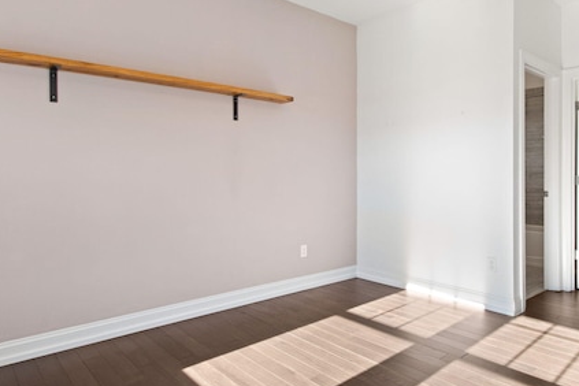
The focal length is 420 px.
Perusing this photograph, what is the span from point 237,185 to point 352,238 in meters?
1.59

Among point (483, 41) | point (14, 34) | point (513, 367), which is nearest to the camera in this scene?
point (513, 367)

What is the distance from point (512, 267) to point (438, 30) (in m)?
2.24

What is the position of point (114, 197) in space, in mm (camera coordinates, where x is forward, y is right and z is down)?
(3169, -1227, 33)

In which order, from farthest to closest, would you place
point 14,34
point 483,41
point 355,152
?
point 355,152
point 483,41
point 14,34

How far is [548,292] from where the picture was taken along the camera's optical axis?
12.7 feet

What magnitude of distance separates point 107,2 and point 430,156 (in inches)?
115

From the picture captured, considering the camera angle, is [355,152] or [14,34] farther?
[355,152]

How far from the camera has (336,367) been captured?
2514 mm

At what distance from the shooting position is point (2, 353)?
110 inches

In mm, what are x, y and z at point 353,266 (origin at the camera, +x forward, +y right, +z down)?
(4686, 744, 828)

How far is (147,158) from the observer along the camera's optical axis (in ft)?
10.8

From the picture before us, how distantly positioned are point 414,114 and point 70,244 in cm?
309

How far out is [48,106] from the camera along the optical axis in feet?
9.60

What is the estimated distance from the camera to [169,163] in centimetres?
339

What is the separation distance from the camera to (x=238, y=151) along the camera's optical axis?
12.3ft

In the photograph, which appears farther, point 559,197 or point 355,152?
point 355,152

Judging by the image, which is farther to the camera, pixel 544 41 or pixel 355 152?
pixel 355 152

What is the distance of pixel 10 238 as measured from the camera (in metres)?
2.83

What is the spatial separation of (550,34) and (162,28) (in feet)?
11.3

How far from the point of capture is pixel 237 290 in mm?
3789

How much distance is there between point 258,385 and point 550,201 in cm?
332

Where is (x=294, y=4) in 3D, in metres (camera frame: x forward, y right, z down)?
(4.10, 0.07, -1.84)
